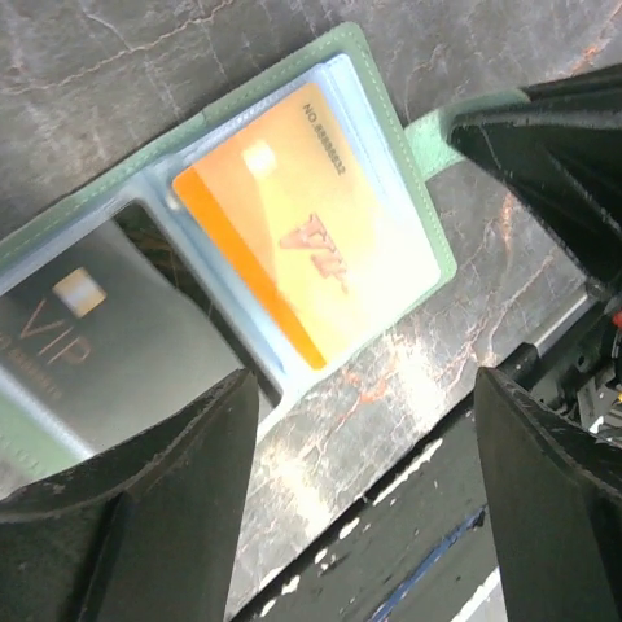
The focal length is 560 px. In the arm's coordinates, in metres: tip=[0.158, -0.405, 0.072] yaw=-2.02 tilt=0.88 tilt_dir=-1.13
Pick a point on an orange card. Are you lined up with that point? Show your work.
Orange card: at (333, 264)
Going straight down, the gripper lands at: (266, 337)
Offset right in the image ≈ 0.024 m
Offset up in the image ≈ 0.023 m
Image right, in the arm's axes = (cos(yaw), sin(yaw)) = (cos(-2.02), sin(-2.02)) = (-0.434, -0.901)
Image up, in the arm's axes = (-sin(yaw), cos(yaw)) = (0.901, -0.434)
Move = offset right × image right + offset up × image up = 0.024 × (-0.434, -0.901) + 0.023 × (0.901, -0.434) = (0.010, -0.032) m
New position = tip + move = (0.158, -0.405) + (0.010, -0.032) = (0.168, -0.437) m
Length of the move = √(0.010² + (-0.032)²) = 0.034 m
Lined up (within 0.02 m)? 0.034 ≥ 0.02, so no
